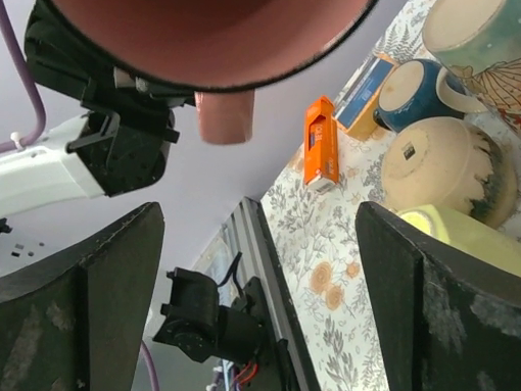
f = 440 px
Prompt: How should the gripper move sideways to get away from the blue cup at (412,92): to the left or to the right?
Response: Left.

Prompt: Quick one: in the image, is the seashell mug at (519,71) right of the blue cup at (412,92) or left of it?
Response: Right.

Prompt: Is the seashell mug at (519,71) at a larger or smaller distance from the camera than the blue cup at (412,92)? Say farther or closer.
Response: Closer.

